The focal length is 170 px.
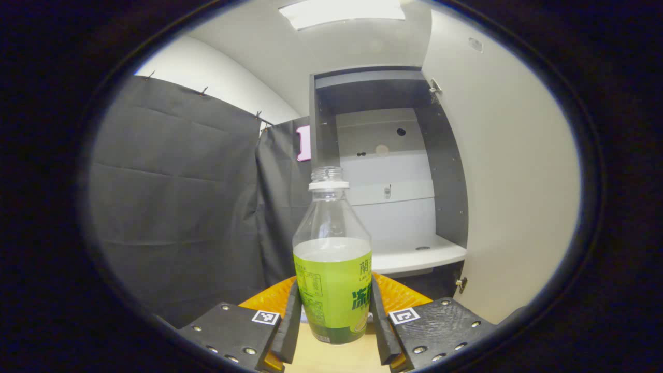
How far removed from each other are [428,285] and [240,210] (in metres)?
1.161

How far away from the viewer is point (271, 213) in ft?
3.581

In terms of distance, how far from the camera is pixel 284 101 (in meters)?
2.649

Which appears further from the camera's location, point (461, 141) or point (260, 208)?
point (260, 208)

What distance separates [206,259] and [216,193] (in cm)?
46.6

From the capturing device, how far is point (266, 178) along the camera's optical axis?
1153 mm

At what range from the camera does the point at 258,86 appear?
1898mm

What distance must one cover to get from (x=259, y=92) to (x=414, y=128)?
7.723 ft

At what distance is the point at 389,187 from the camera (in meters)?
0.626

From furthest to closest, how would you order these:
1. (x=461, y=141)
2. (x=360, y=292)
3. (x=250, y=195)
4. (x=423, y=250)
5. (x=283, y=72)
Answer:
1. (x=283, y=72)
2. (x=250, y=195)
3. (x=423, y=250)
4. (x=461, y=141)
5. (x=360, y=292)

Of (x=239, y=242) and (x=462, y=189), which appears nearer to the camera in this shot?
(x=462, y=189)

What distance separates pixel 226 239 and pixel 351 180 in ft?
2.798

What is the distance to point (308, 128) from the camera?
1.223m

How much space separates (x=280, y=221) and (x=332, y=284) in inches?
41.33

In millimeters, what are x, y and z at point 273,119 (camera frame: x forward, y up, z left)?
(2253, 1212, 888)

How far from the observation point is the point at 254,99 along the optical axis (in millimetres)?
1818

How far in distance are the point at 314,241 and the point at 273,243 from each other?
3.598 feet

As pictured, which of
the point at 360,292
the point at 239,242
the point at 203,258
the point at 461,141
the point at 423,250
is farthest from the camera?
the point at 239,242

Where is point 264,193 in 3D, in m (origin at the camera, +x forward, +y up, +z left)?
(1.137, -0.043, 0.486)

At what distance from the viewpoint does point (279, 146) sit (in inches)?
49.13

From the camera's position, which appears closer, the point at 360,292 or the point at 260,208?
the point at 360,292

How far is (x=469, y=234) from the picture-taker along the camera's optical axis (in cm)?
28.5

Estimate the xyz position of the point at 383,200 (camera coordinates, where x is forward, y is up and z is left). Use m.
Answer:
(0.625, -0.055, -0.206)
